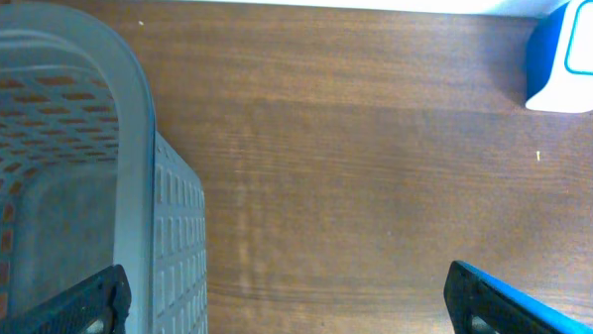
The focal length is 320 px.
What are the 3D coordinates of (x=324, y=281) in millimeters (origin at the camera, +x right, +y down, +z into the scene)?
(36, 148, 414)

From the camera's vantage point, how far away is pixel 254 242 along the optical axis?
422 millimetres

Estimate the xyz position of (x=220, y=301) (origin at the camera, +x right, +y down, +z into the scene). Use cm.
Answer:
(-9.7, 17.3, 40.9)

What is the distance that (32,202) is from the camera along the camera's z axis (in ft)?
1.360

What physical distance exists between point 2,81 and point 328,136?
338 mm

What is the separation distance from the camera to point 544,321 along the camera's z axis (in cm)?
6.4

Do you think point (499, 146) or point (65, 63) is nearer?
point (65, 63)

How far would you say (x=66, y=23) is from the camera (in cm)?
17.1

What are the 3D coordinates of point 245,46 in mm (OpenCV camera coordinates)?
(-75, -176, 467)

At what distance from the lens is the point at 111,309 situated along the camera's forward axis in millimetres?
86

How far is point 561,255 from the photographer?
1.380ft

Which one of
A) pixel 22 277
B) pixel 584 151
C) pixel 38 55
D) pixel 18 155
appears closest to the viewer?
pixel 38 55

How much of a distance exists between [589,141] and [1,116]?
0.682 metres

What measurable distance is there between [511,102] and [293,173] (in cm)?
32.2

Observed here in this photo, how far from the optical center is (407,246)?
0.422m

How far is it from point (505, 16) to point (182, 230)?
53.0 centimetres

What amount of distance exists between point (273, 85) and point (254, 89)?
27 millimetres

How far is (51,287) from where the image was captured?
15.84 inches

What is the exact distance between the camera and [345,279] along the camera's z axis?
1.361 feet

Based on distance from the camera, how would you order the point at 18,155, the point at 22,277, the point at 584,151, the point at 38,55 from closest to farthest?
the point at 38,55
the point at 18,155
the point at 22,277
the point at 584,151

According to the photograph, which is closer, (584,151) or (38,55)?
(38,55)

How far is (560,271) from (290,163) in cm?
37.7

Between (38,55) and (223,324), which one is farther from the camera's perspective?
(223,324)
